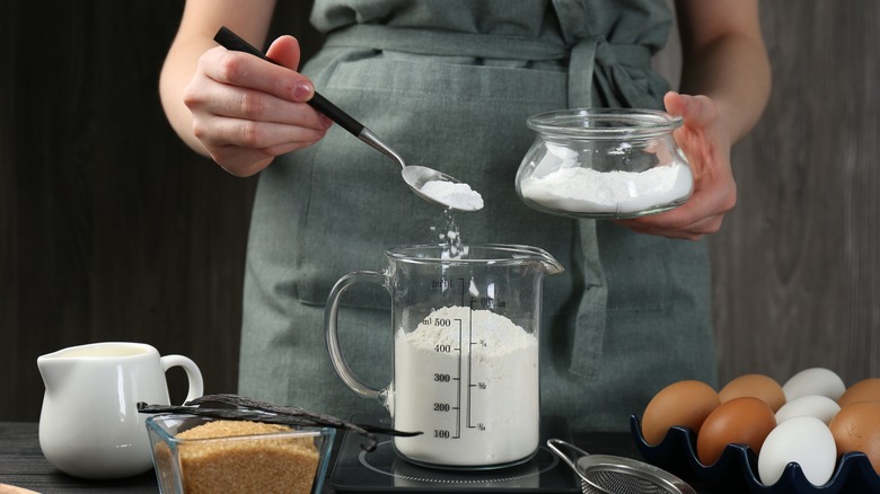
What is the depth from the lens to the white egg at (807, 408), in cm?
123.2
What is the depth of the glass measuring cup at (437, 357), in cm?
119.4
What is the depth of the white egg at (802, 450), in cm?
115.9
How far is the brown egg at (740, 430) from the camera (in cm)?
120.0
